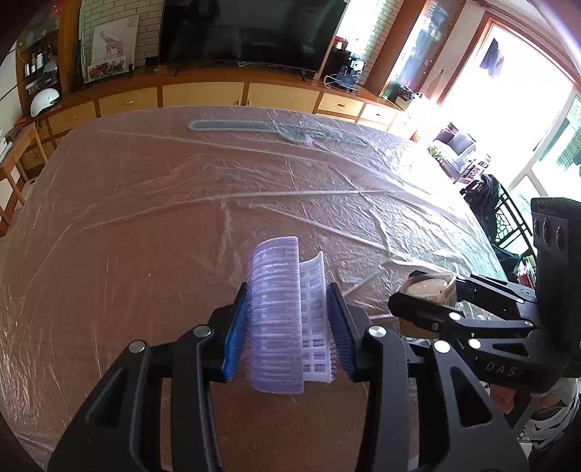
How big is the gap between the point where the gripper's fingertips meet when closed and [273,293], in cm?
3.4

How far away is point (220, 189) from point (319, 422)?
7.28 inches

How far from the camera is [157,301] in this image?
4.48 inches

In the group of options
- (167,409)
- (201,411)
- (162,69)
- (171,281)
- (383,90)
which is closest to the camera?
(201,411)

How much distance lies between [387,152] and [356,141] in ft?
0.19

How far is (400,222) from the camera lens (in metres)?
0.22

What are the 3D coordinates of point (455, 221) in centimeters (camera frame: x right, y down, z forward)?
(25.2, -2.6, 26.6)

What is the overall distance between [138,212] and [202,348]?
128 mm

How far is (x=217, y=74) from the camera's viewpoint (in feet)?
3.66

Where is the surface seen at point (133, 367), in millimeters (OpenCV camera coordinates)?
(-48, 40, 48)

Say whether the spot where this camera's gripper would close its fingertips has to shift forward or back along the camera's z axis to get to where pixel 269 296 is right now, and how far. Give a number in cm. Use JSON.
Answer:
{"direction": "back", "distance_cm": 3.2}

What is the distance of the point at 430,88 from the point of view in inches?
64.11

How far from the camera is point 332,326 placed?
8.9cm

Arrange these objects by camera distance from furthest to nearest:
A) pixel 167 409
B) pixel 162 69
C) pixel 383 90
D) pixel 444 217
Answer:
pixel 383 90
pixel 162 69
pixel 444 217
pixel 167 409

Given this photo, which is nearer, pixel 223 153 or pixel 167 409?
pixel 167 409

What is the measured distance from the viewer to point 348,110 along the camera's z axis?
1.59 metres

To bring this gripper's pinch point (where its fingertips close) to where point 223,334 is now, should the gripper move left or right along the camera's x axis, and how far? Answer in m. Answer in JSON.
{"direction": "left", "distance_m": 0.023}

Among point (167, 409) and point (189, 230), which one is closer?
point (167, 409)

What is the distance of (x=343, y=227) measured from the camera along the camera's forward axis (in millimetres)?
189

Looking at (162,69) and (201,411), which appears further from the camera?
(162,69)

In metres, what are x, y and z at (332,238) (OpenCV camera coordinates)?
(0.036, 0.000, 0.179)

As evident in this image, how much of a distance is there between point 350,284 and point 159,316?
131 mm

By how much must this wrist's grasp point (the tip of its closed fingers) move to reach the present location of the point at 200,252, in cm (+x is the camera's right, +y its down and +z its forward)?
(-5.8, -2.5, 1.0)

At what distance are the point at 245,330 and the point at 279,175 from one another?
152 millimetres

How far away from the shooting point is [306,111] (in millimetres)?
1509

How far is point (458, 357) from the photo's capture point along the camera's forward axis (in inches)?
2.00

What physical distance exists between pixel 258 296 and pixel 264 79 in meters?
1.55
